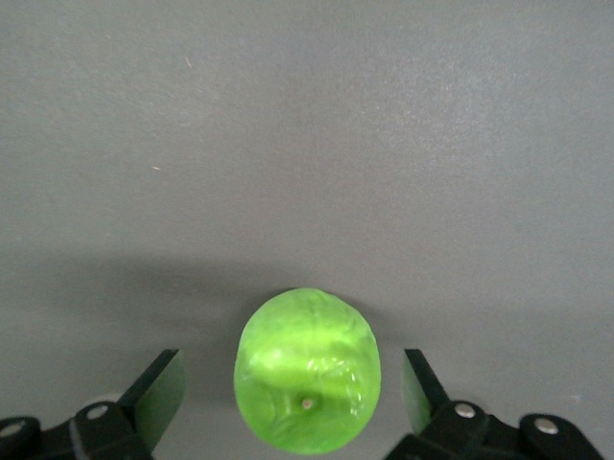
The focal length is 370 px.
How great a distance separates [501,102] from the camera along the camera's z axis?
0.691 ft

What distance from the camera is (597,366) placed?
226mm

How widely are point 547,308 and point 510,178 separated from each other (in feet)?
0.268

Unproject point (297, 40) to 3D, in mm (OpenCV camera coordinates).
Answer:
(-7, -108, 208)

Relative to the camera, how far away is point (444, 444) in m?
0.089

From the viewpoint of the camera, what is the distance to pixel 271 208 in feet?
0.711

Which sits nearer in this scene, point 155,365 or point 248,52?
point 155,365

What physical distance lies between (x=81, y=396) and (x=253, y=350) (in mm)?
137

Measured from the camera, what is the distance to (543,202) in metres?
0.216

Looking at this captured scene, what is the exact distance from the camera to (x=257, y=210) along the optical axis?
21.7 cm

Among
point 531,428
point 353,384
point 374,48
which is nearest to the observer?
point 531,428

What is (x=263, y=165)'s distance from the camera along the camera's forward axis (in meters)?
0.214

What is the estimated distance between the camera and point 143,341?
0.225m

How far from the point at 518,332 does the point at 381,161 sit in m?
0.133

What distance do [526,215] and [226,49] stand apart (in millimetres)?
198

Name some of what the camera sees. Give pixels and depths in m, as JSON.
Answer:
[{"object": "green apple", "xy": [308, 369], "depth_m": 0.157}]

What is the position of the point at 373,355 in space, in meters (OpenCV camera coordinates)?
(0.030, 0.058, 0.173)
